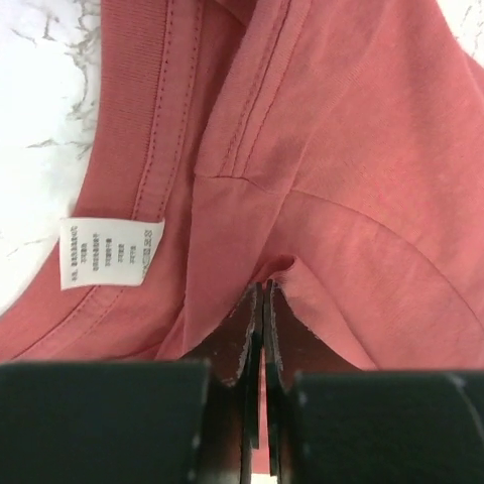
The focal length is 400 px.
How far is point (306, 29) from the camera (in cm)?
12.7
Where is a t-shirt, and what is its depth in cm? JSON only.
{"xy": [317, 145], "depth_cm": 15.0}
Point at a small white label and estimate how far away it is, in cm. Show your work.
Location: (104, 251)
Edges: (59, 253), (153, 253)
Apparent size = 153 − 59 = 94 px
Real size ≈ 3.2 cm
Distance from the camera = focal length × real size ÷ apparent size = 400 × 3.2 ÷ 94 = 13.6 cm
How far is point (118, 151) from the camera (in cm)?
13.0
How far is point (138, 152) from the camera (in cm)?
13.2
